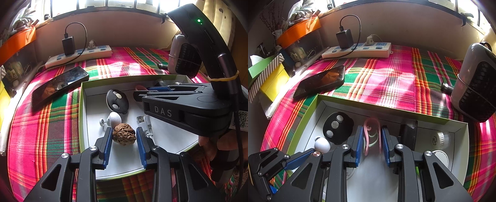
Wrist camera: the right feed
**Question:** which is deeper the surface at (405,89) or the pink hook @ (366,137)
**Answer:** surface at (405,89)

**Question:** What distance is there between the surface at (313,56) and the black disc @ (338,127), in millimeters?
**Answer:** 457

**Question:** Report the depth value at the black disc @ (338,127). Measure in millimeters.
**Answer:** 120

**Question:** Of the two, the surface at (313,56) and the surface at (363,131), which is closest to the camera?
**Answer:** surface at (363,131)

